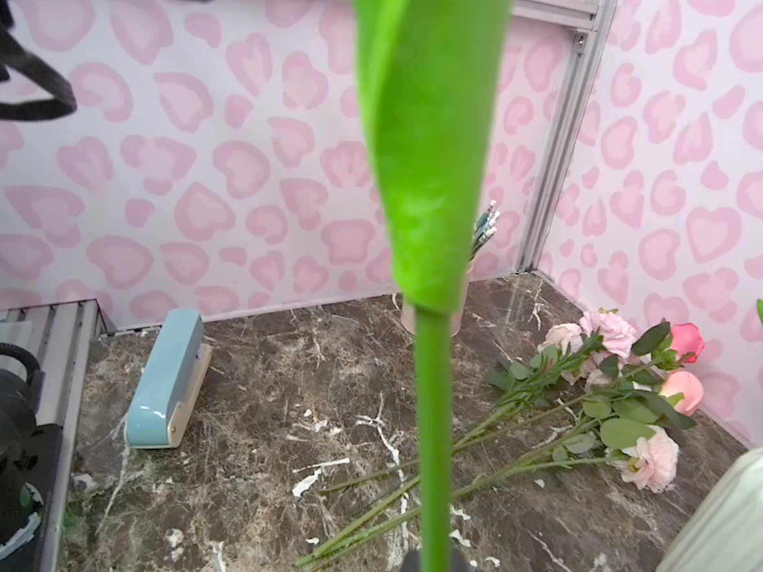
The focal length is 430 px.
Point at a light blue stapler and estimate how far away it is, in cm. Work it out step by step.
Location: (166, 376)
Opposite edges: (147, 448), (196, 311)
Apparent size = sqrt((196 - 147)^2 + (448 - 311)^2) = 145 px
Actual size ≈ 14.5 cm
Distance = focal length * actual size / apparent size = 430 * 14.5 / 145 = 43.0 cm
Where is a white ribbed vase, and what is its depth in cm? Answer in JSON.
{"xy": [754, 529], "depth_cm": 30.2}
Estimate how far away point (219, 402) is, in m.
0.480
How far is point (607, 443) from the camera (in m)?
0.471
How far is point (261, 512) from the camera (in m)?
0.388
